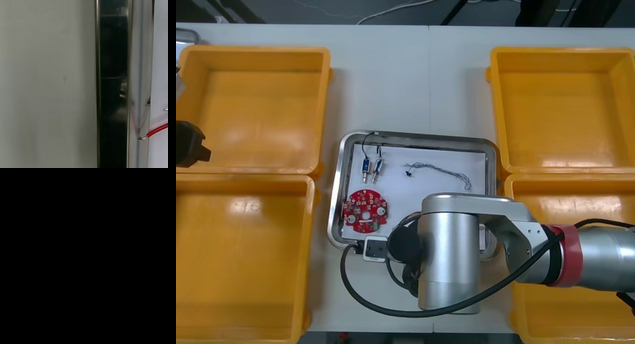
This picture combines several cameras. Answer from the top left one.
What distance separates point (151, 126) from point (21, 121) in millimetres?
62

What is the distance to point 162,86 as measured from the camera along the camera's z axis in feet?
0.340

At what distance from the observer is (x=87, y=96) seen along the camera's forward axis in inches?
4.42

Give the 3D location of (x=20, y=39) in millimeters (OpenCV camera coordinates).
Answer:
(-28, -20, 110)

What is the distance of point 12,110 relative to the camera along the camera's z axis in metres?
0.118

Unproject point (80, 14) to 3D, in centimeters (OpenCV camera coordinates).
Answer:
(-0.1, -2.9, 10.5)

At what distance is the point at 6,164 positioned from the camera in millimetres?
125

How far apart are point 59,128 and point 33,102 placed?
0.018m

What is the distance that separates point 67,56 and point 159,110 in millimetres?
48

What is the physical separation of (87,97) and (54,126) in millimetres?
22

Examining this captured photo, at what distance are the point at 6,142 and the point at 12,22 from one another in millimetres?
58

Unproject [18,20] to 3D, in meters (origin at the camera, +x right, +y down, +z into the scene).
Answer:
(-0.028, -0.027, 0.108)

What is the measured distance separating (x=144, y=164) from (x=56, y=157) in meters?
0.044

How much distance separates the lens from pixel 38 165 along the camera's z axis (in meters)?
0.123

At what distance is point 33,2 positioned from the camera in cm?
10.6

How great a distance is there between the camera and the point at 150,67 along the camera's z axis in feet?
0.330

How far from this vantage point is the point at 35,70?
112 mm

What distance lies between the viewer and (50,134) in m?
0.118
